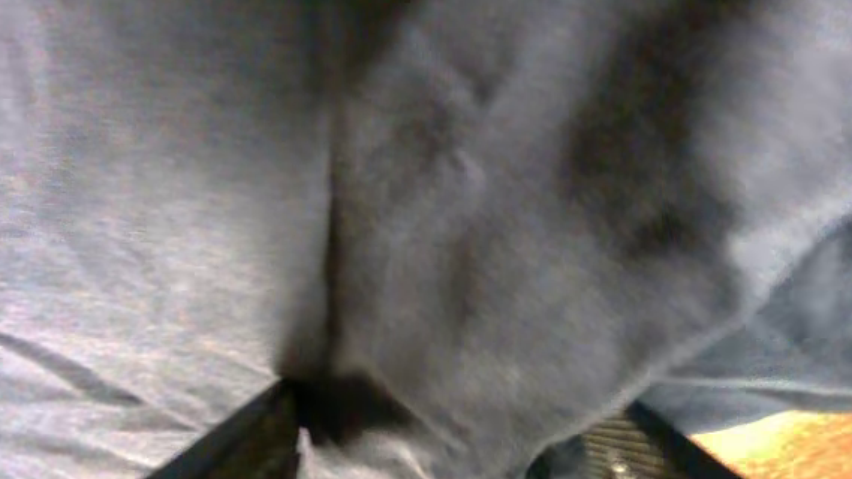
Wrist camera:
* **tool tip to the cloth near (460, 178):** 5.1 centimeters
